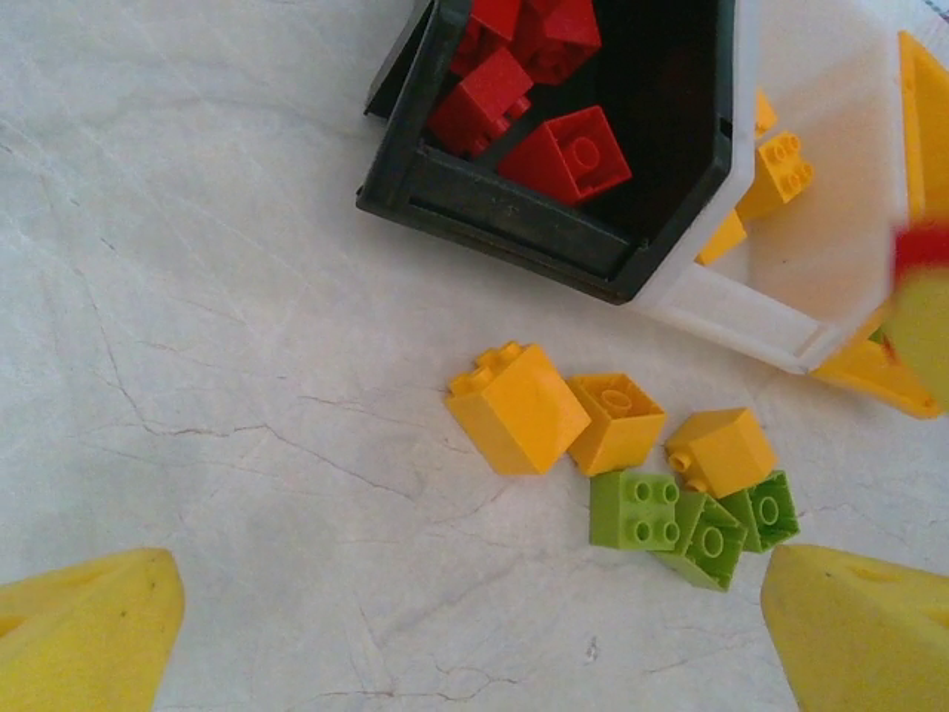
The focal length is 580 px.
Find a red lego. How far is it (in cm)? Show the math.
Pixel: (571, 159)
Endpoints: (542, 123), (578, 202)
Apparent size = sqrt((578 - 542)^2 + (202 - 123)^2) = 87 px
Actual size: about 3.2 cm
Distance = focal length * actual size / apparent size = 580 * 3.2 / 87 = 21.3 cm
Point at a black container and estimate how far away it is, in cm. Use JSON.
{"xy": [657, 77], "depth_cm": 25.0}
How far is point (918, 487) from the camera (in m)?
0.381
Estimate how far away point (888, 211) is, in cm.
27.0
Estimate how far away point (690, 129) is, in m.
0.224
